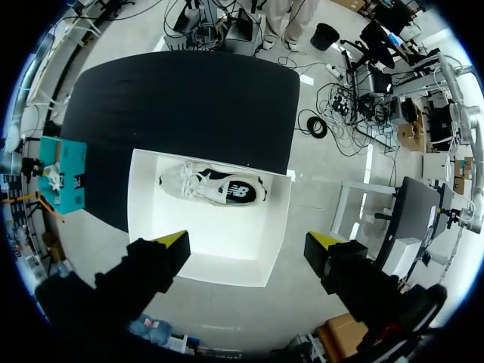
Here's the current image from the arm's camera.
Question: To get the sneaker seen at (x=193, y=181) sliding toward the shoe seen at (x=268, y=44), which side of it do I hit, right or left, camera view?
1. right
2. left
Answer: 2. left

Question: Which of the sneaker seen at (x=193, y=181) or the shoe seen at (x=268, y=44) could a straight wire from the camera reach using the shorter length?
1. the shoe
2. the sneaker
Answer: 2. the sneaker

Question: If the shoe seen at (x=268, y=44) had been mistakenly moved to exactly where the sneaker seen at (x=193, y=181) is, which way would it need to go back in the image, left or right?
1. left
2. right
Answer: 2. right

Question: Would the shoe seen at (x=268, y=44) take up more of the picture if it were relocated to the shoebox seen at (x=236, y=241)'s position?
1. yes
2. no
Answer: 1. yes

